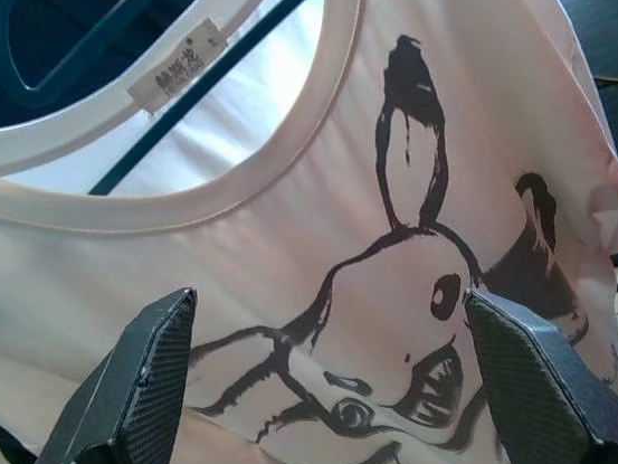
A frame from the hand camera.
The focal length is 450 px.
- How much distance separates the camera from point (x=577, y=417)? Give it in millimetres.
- 77mm
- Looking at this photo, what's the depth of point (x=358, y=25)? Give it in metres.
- 0.209m
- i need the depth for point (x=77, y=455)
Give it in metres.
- 0.066m
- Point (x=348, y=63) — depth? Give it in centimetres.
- 19.7cm
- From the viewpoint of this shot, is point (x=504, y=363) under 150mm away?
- Yes
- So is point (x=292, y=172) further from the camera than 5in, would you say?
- Yes
